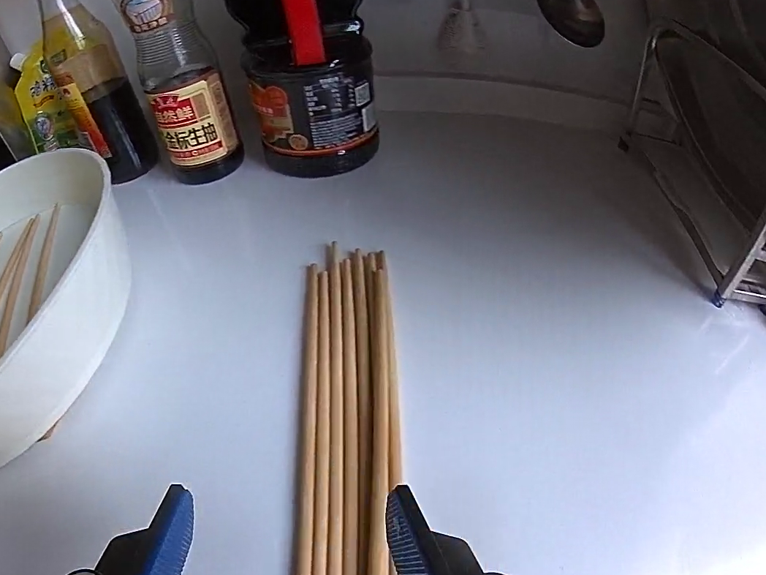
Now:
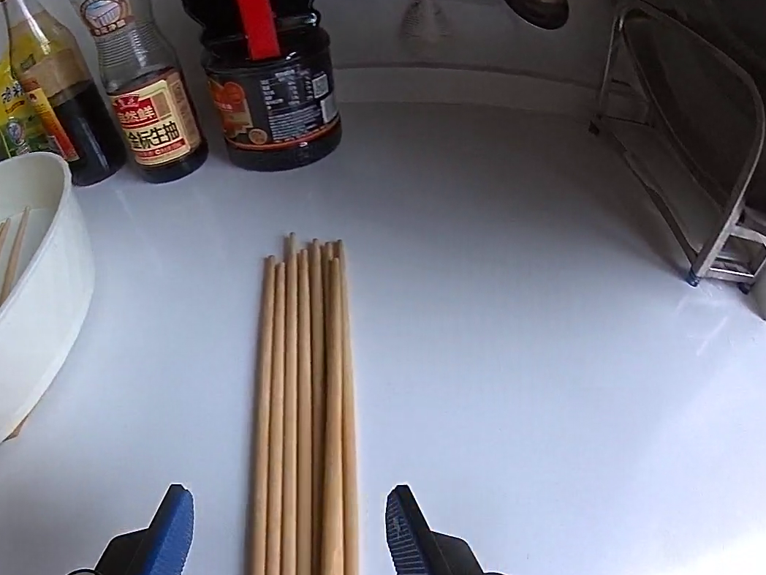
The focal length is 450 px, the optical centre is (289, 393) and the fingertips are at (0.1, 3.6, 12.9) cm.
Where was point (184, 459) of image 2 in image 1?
[224, 466]
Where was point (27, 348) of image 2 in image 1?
[63, 350]
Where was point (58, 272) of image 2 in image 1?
[97, 272]
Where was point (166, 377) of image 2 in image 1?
[205, 383]
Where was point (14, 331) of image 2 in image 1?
[51, 332]
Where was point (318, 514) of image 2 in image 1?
[365, 524]
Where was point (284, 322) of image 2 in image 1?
[329, 332]
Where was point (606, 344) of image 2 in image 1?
[633, 362]
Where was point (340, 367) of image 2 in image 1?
[387, 378]
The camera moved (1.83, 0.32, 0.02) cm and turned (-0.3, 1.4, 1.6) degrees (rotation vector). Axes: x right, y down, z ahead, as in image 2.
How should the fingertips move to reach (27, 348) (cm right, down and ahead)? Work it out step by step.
Match in image 1: (63, 350)
Lens distortion: too large to triangulate
Estimated depth ≈ 22.3 cm
Right of the camera ≈ -14.8 cm
Down from the camera ≈ -2.6 cm
From the fingertips = (right, down, depth) - fingertips = (-14.8, -2.6, 22.3) - (0.1, 3.6, 12.9) = (-14.9, -6.2, 9.4) cm
Between the fingers? no
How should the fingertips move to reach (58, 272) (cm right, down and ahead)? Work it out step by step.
Match in image 1: (97, 272)
Lens distortion: too large to triangulate
Estimated depth ≈ 23.3 cm
Right of the camera ≈ -13.6 cm
Down from the camera ≈ -7.1 cm
From the fingertips = (right, down, depth) - fingertips = (-13.6, -7.1, 23.3) - (0.1, 3.6, 12.9) = (-13.7, -10.7, 10.4) cm
Between the fingers? no
